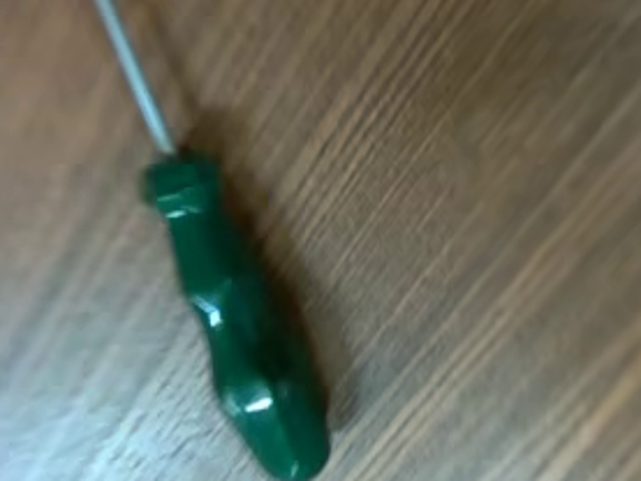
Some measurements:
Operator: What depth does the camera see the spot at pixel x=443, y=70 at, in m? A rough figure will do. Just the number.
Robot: 0.15
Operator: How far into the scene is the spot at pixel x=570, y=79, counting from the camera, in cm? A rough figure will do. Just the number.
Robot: 14
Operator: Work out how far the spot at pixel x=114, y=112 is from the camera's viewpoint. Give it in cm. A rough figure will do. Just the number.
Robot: 16
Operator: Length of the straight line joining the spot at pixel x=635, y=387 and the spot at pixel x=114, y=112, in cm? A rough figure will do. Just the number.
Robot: 13
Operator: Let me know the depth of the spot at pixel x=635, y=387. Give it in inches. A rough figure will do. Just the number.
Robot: 6
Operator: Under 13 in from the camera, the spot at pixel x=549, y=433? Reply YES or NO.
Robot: YES
